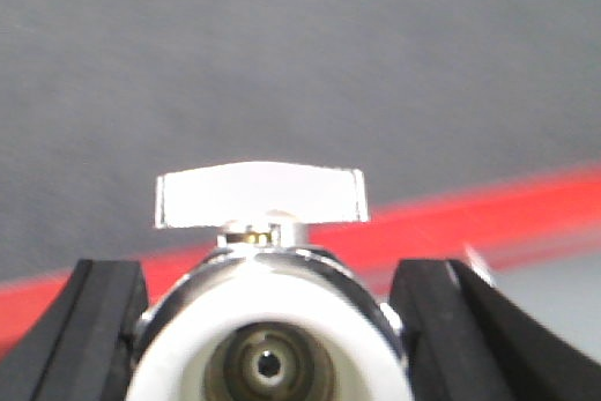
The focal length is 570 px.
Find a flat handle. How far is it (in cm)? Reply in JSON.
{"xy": [260, 193], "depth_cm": 11.6}
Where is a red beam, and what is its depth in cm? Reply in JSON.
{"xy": [499, 210], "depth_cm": 34.9}
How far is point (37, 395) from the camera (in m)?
0.07
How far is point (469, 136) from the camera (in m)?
0.42
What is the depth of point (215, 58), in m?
0.45
